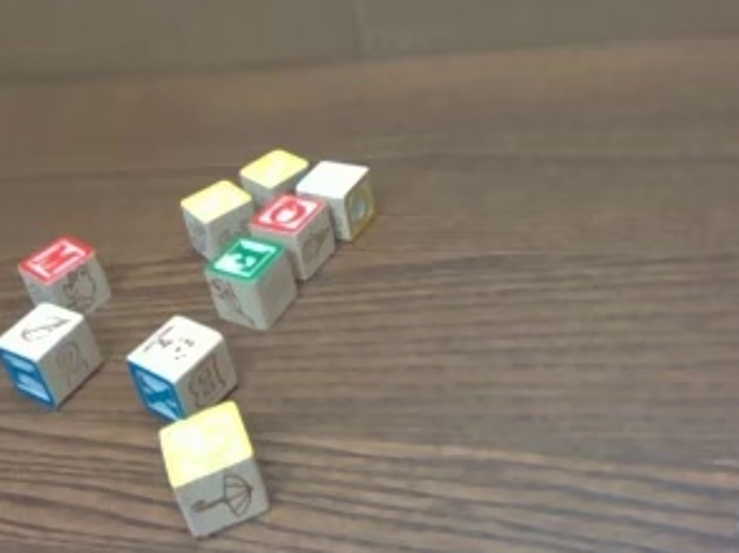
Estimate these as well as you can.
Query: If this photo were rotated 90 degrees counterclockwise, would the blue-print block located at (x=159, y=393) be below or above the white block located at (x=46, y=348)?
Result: above
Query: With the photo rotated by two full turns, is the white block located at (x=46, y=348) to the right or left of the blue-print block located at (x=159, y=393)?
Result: left
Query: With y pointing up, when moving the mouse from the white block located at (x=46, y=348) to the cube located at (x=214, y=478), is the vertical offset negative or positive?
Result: negative
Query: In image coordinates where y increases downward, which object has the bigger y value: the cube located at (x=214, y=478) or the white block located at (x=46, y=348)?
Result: the cube
